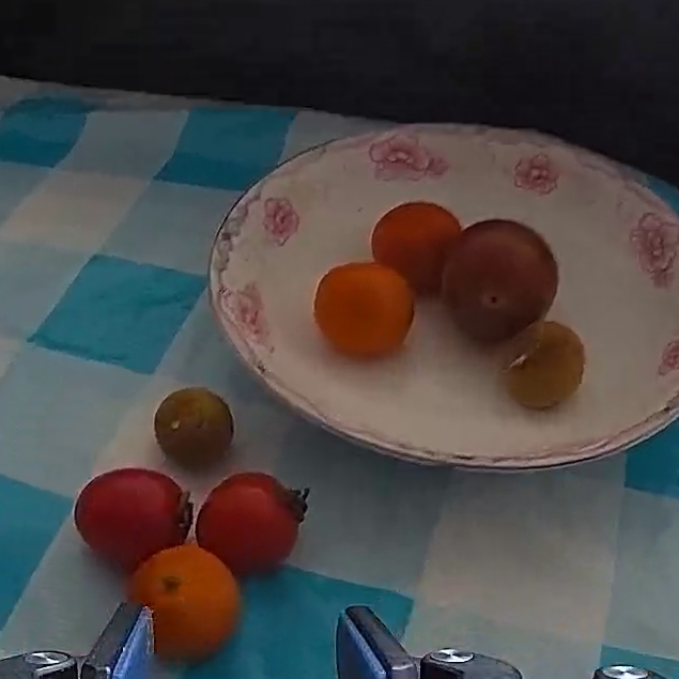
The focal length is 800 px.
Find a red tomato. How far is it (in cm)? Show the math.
Position in the image: (127, 514)
Edge pixels: (84, 540), (180, 487)
Apparent size = sqrt((180 - 84)**2 + (540 - 487)**2) = 110 px
True size ~ 3.3 cm
Depth = focal length * true size / apparent size = 800 * 3.3 / 110 = 24.0 cm
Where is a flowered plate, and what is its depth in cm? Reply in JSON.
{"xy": [638, 292], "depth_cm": 26.6}
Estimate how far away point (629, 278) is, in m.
0.27
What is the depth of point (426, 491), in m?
0.24
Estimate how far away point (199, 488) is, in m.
0.25
